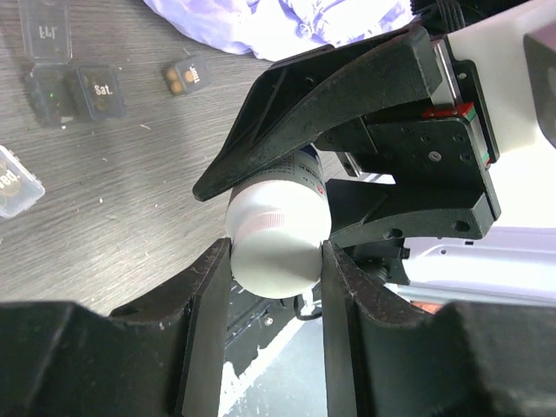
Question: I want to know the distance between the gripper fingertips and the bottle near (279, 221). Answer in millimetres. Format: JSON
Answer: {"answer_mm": 19}

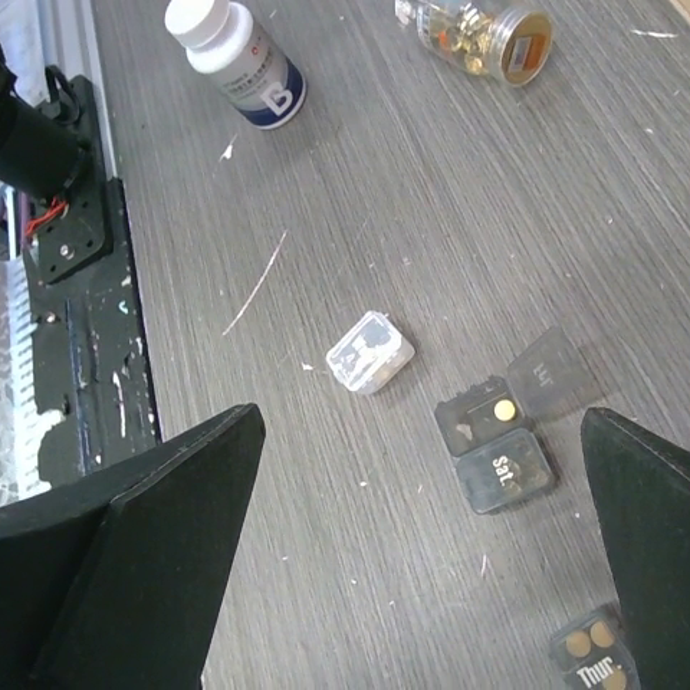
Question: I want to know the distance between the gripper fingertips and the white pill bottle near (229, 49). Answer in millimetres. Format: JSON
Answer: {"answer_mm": 300}

